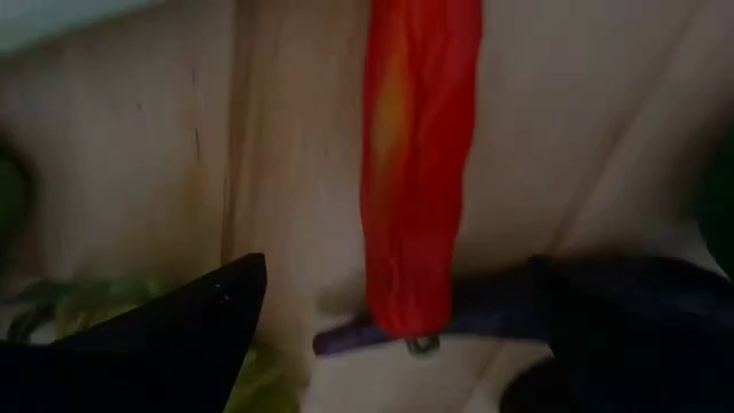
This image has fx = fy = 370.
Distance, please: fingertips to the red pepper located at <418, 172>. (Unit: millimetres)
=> 30 mm
